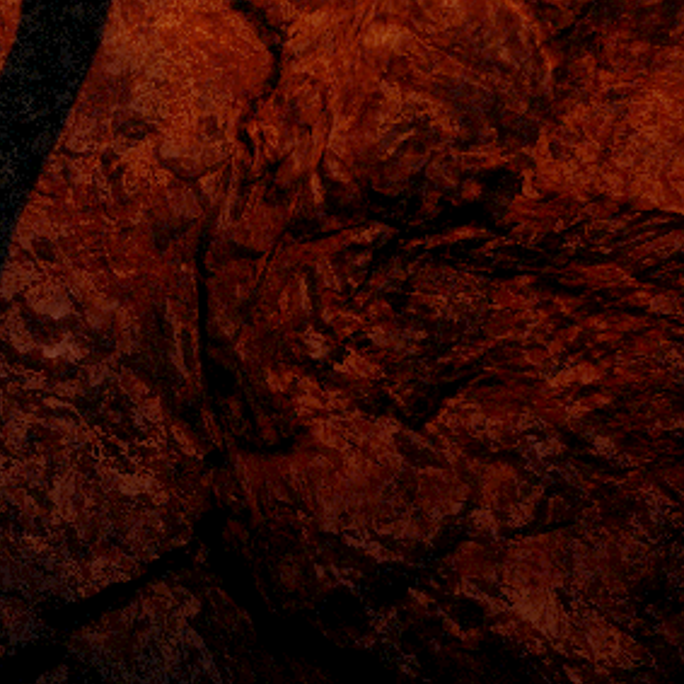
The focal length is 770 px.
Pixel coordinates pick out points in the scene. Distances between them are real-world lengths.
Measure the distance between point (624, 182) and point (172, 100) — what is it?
1372 millimetres

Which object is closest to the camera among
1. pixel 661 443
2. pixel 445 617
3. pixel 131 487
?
pixel 661 443

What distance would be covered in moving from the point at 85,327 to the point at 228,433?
0.68 metres

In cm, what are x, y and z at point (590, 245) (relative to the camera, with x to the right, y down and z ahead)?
(50, -20, 171)

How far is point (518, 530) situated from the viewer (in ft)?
5.42

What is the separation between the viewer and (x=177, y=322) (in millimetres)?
2273

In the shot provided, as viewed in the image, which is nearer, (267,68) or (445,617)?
(445,617)

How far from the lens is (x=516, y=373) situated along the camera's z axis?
1722 mm

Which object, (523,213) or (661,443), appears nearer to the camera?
(661,443)

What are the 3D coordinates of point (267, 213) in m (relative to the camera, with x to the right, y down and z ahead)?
(-0.21, -0.35, 2.10)

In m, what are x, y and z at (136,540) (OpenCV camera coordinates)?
(-0.62, 0.59, 2.23)

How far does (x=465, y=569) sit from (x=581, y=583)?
0.23 meters

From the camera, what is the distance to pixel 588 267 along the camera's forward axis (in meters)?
1.70

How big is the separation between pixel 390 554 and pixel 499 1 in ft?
4.12

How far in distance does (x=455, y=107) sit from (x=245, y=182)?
68cm

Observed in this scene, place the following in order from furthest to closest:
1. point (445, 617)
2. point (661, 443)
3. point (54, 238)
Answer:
1. point (54, 238)
2. point (445, 617)
3. point (661, 443)

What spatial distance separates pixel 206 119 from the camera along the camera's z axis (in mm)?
2356

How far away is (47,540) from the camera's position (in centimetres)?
227

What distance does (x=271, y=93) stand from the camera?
7.38 feet

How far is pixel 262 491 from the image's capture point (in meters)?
1.94

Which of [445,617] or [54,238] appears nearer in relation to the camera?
[445,617]

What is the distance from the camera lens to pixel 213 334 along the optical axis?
216 centimetres

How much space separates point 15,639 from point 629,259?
193 cm
